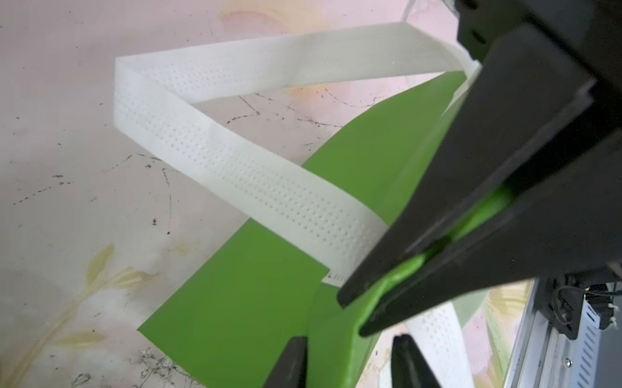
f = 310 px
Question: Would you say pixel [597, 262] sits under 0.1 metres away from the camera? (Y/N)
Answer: Y

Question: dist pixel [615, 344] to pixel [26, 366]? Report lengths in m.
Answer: Around 0.649 metres

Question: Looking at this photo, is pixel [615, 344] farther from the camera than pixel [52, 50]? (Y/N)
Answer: Y

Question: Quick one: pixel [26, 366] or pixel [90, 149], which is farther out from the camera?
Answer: Pixel [90, 149]

